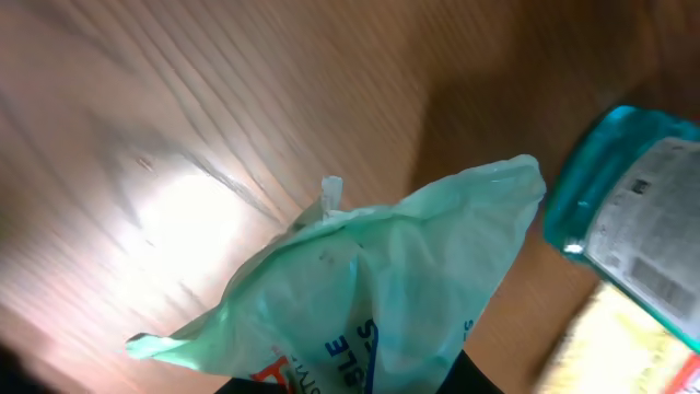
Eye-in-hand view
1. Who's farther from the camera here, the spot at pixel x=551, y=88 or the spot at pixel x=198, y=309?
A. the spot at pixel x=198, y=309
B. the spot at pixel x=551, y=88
A. the spot at pixel x=198, y=309
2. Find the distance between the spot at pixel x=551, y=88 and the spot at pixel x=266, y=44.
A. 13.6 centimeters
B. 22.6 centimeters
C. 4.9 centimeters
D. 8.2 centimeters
A. 13.6 centimeters
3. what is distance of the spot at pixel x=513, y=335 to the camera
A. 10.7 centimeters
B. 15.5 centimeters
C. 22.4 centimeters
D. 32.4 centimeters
C. 22.4 centimeters
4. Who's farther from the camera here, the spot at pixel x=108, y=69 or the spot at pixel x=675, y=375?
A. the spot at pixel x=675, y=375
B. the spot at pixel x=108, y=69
A. the spot at pixel x=675, y=375
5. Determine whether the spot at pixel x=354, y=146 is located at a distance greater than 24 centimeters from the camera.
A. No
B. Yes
A. No
